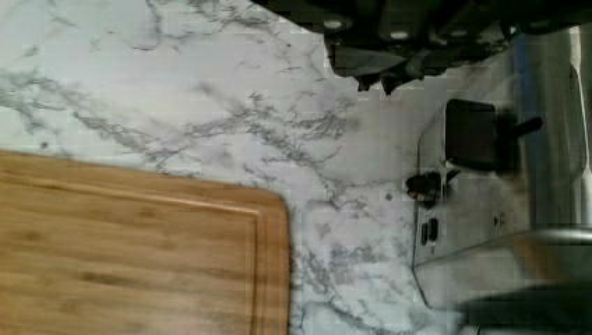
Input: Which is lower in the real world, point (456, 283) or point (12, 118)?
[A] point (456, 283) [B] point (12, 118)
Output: [B] point (12, 118)
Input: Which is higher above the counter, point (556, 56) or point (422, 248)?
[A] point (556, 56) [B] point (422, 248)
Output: [A] point (556, 56)
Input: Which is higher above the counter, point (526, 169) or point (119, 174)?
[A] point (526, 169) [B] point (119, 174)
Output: [A] point (526, 169)
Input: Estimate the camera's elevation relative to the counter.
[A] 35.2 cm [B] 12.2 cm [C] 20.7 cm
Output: [A] 35.2 cm
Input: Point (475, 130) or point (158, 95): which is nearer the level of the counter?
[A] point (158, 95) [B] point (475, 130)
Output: [A] point (158, 95)
